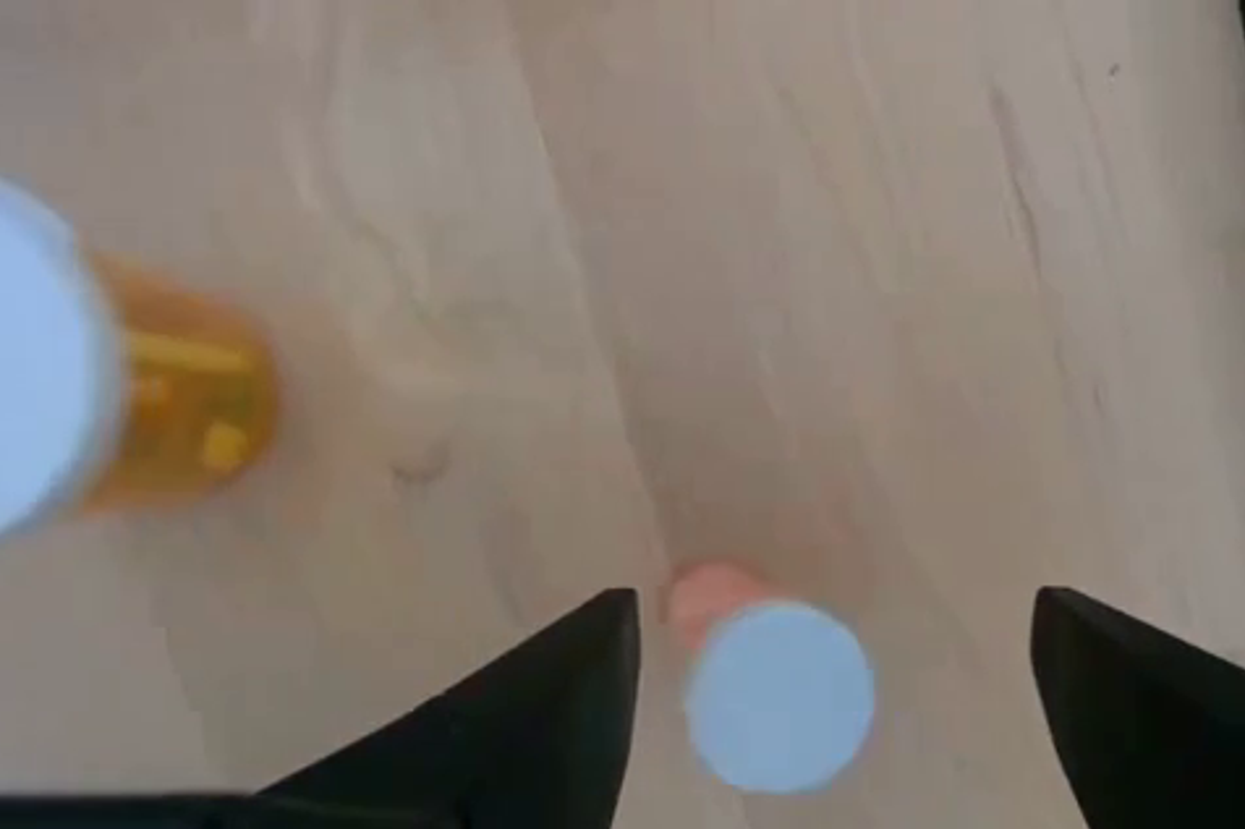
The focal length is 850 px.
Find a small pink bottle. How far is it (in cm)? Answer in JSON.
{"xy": [780, 694], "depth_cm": 11.4}
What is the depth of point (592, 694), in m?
0.09
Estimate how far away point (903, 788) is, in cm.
18.4
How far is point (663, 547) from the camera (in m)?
0.17
